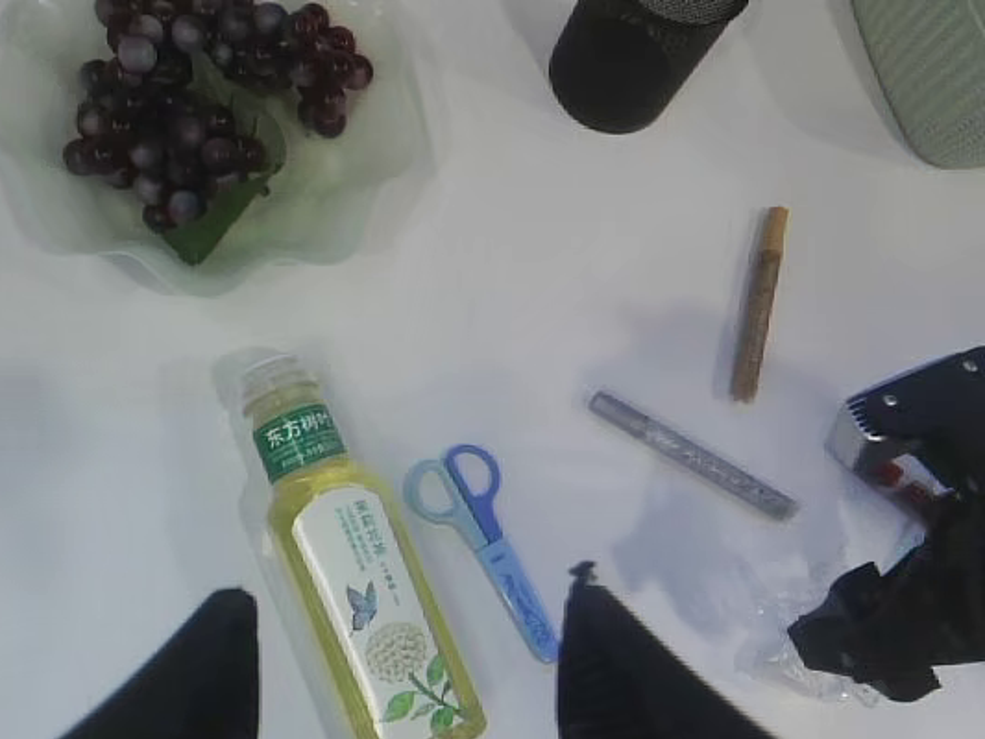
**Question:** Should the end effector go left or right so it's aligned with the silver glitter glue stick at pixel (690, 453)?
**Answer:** Right for the silver glitter glue stick at pixel (690, 453).

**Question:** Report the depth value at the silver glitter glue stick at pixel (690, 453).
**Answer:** The depth is 513 millimeters.

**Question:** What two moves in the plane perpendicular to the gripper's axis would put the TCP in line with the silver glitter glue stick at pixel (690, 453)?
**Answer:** Aligning the claw with the silver glitter glue stick at pixel (690, 453) in the tool frame takes 161 millimeters to the right and 133 millimeters down.

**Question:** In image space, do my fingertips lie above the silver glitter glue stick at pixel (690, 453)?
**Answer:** No.

